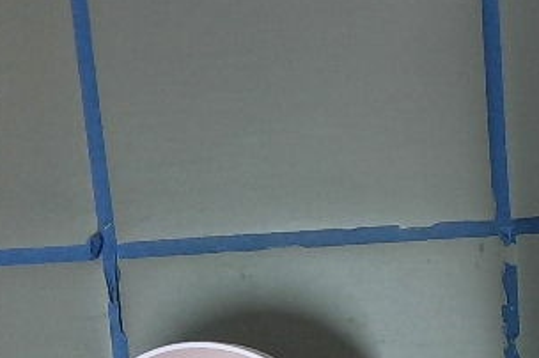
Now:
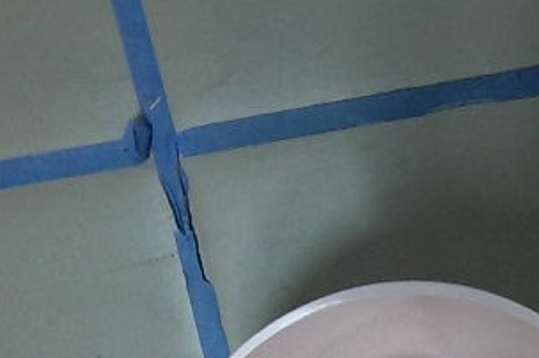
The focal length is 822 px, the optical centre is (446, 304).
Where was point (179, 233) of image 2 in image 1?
[110, 303]
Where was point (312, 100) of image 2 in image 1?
[197, 234]
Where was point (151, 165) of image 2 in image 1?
[99, 261]
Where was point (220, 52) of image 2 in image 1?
[147, 202]
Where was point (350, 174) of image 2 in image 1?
[214, 279]
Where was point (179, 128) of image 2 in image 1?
[119, 242]
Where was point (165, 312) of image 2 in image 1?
[95, 349]
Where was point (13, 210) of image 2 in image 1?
[15, 278]
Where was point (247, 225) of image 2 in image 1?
[151, 302]
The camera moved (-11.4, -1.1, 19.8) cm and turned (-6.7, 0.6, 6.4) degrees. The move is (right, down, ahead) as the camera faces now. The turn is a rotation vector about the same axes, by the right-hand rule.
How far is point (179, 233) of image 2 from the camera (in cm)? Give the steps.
In image 1: (110, 303)
Lens distortion: small
Without the rotation = (110, 303) rotated by (6.7, -0.6, -6.4) degrees = (95, 245)
Parallax in x = 95 - 179 = -84 px
Pixels from centre = 95 - 446 = -351 px
Depth = (focal length * move right - pixels from centre * move ahead) / parallax = (822 * (-11.4) - (-351) * 19.8) / (-84) = (-9370.8 - (-6949.8)) / (-84) = -2421 / (-84) = 28.8 cm
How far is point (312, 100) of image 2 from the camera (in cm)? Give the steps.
In image 1: (197, 234)
Lens distortion: small
Without the rotation = (197, 234) rotated by (6.7, -0.6, -6.4) degrees = (172, 165)
Parallax in x = 172 - 312 = -140 px
Pixels from centre = 172 - 446 = -274 px
Depth = (focal length * move right - pixels from centre * move ahead) / parallax = (822 * (-11.4) - (-274) * 19.8) / (-140) = (-9370.8 - (-5425.2)) / (-140) = -3945.6 / (-140) = 28.2 cm
